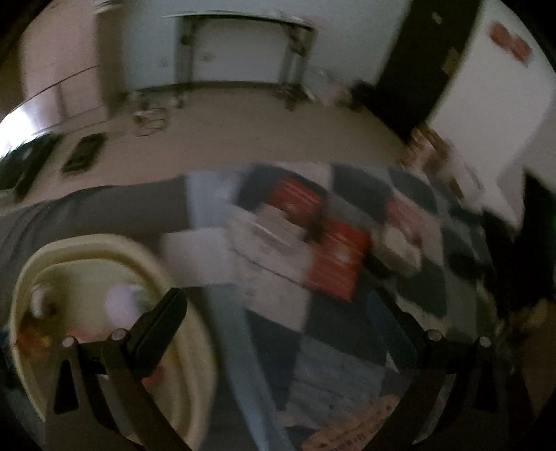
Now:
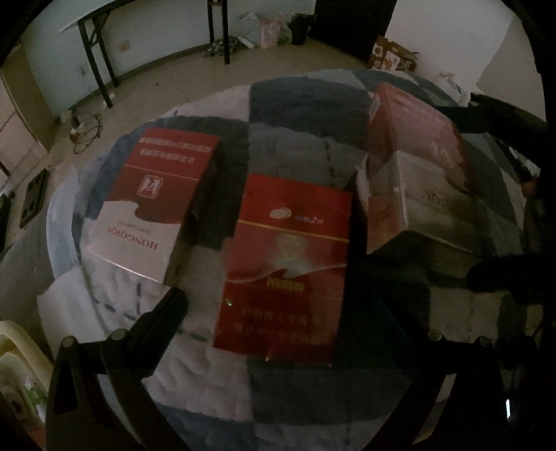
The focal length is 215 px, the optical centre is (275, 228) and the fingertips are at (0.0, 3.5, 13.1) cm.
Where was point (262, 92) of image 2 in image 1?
[339, 175]
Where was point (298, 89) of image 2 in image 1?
[357, 178]
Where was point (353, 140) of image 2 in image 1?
[375, 214]
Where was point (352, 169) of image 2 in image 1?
[369, 228]
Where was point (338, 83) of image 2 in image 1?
[379, 179]
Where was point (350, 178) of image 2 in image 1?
[367, 231]
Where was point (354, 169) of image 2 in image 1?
[370, 228]
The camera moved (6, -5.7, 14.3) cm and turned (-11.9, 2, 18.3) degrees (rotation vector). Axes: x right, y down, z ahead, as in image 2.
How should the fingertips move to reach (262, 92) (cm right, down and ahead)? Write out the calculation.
Same point in image 1: (339, 175)
Lens distortion: too large to triangulate
Estimated depth ≈ 17.1 cm
Right of the camera ≈ -1.1 cm
Down from the camera ≈ -12.8 cm
From the fingertips = (right, down, depth) − fingertips = (-1.1, -12.8, 17.1) − (0.0, 3.5, 13.1) = (-1.1, -16.3, 4.0) cm
Would closing now pinch that exact spot? no
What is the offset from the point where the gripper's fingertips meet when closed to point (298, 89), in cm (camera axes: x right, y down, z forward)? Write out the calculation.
Same point in image 1: (357, 178)
Lens distortion: too large to triangulate
Estimated depth ≈ 17.8 cm
Right of the camera ≈ 2.3 cm
Down from the camera ≈ -13.8 cm
From the fingertips = (right, down, depth) − fingertips = (2.3, -13.8, 17.8) − (0.0, 3.5, 13.1) = (2.3, -17.3, 4.7) cm
Would closing now pinch that exact spot? no
